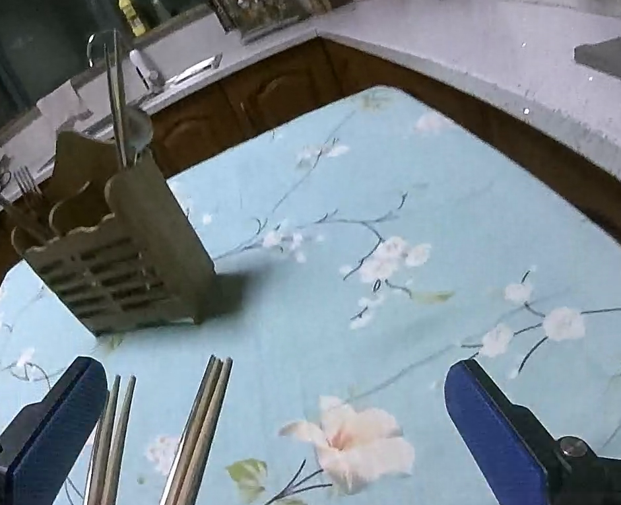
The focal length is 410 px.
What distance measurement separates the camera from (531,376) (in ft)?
0.612

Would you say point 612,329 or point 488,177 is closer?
point 612,329

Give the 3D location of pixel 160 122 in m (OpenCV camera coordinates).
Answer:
(-0.495, -0.434, 1.240)

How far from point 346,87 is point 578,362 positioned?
116.0 cm

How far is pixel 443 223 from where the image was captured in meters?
0.309

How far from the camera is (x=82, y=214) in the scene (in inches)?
12.03

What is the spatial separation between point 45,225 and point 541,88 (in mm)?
481

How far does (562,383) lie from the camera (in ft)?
0.573

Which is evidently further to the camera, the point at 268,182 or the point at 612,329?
the point at 268,182

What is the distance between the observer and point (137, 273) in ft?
0.993

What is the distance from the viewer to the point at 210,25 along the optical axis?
1.539 meters

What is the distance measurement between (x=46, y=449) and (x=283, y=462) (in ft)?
0.531

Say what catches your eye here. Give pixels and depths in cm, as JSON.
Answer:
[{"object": "wooden caddy", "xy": [123, 246], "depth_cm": 28.4}, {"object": "tablecloth", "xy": [397, 319], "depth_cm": 25.5}]

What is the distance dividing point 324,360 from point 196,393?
0.313 feet

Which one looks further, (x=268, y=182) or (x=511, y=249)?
(x=268, y=182)

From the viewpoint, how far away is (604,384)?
16.2cm

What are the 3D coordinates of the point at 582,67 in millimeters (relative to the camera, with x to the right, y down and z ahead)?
(277, -179, 309)

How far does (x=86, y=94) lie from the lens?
1.599m
